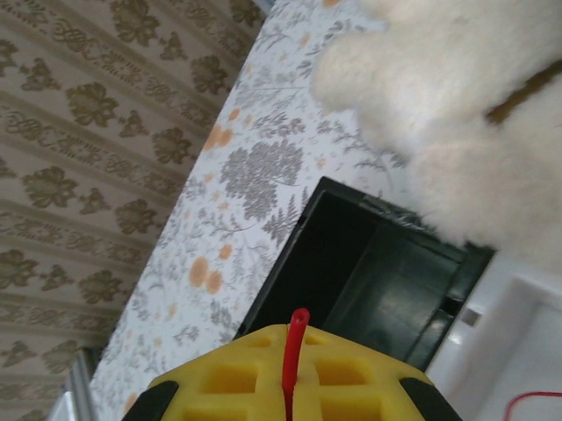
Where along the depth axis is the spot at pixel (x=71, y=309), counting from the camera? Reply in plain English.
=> From the viewpoint of this photo, the spot at pixel (x=71, y=309) is 58.7 cm away.
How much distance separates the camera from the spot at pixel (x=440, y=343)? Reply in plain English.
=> In camera coordinates, the spot at pixel (x=440, y=343) has a depth of 15.5 cm.
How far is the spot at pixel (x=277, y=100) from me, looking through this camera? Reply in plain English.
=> The spot at pixel (x=277, y=100) has a depth from the camera of 45.6 cm.
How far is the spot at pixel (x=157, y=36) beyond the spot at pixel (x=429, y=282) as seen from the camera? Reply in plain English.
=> The depth gap between the spot at pixel (x=429, y=282) and the farther spot at pixel (x=157, y=36) is 29.4 cm.
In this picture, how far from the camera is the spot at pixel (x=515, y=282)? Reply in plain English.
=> Seen from the camera, the spot at pixel (x=515, y=282) lies at a depth of 14.4 cm.
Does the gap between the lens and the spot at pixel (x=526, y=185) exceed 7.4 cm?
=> yes
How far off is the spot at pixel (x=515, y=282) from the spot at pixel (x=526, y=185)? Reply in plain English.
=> The distance of the spot at pixel (x=526, y=185) from the spot at pixel (x=515, y=282) is about 4.4 cm.
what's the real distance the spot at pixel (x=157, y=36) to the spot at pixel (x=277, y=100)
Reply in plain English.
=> In the real scene, the spot at pixel (x=157, y=36) and the spot at pixel (x=277, y=100) are separated by 24.2 cm, point to point.
